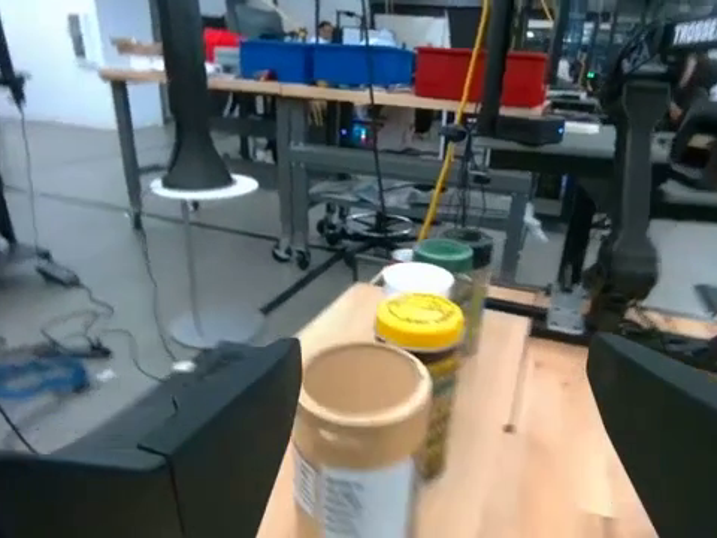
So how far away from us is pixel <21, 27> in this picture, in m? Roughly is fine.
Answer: 5.15 metres.
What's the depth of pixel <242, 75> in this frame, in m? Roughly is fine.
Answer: 2.72 metres.
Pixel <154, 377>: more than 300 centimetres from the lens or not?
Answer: No.
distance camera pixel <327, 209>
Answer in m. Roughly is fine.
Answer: 3.42 metres.
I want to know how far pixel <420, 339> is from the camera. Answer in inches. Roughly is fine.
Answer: 10 inches.
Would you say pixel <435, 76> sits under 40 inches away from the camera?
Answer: No.
